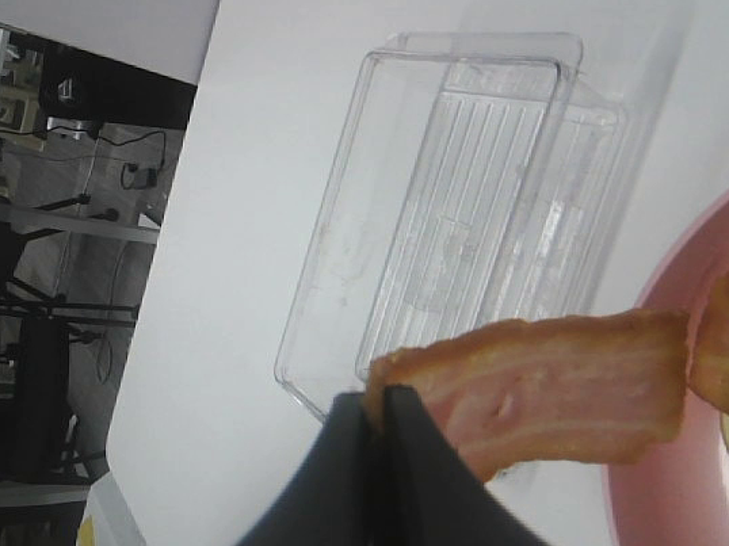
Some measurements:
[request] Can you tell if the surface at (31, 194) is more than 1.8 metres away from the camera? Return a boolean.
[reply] true
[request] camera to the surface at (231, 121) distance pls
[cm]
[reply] 59.4 centimetres
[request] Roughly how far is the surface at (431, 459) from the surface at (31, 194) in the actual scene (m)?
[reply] 4.974 metres
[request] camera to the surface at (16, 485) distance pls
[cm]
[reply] 269.1 centimetres
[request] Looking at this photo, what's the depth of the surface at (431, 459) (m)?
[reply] 0.091 metres
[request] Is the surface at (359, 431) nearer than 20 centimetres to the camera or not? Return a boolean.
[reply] true
